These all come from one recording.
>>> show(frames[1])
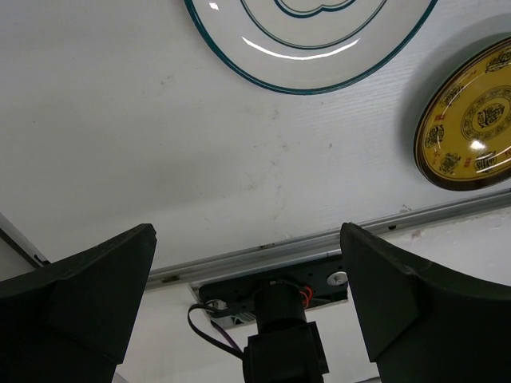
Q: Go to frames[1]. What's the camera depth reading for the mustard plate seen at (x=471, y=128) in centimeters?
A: approximately 29.3cm
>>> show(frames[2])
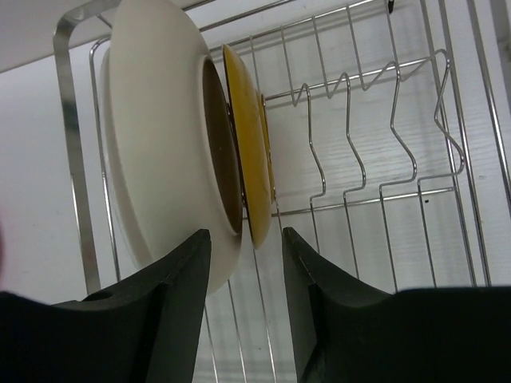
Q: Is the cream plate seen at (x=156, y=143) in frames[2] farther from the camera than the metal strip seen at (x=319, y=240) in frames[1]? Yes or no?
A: no
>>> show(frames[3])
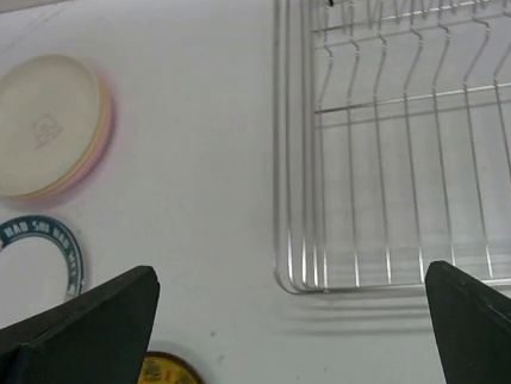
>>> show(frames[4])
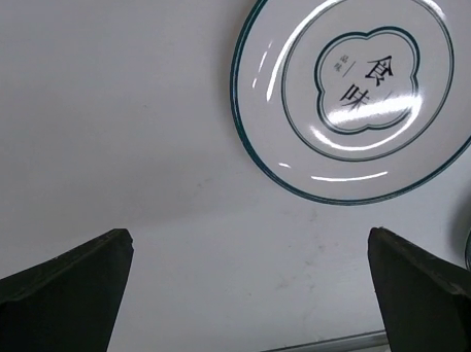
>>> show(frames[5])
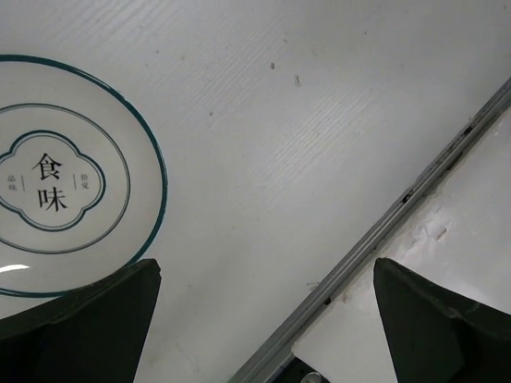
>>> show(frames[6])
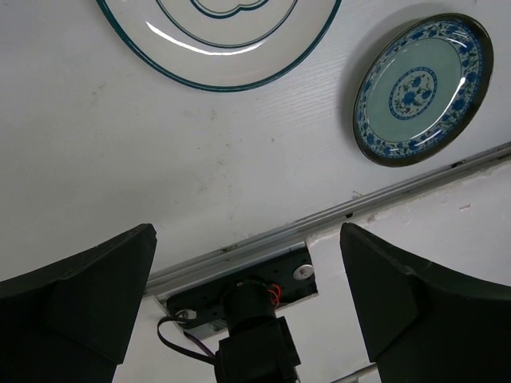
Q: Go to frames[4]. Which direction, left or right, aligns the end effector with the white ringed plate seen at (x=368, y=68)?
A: right
